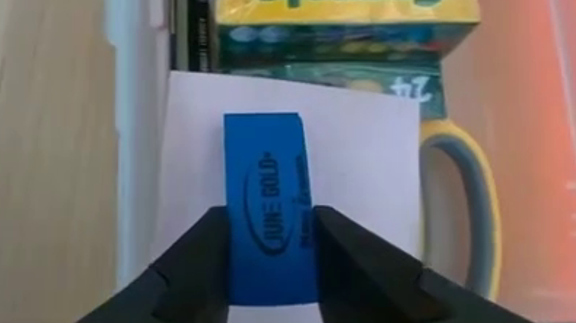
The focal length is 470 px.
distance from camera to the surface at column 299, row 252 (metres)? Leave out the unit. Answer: 0.101
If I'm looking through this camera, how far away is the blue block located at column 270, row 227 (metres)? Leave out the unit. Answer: 0.102
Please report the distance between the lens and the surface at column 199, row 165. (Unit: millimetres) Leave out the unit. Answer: 125
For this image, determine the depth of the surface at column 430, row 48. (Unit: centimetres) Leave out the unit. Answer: 14.2
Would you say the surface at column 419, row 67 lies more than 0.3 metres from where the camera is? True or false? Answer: False
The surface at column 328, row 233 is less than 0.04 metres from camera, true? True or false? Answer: False
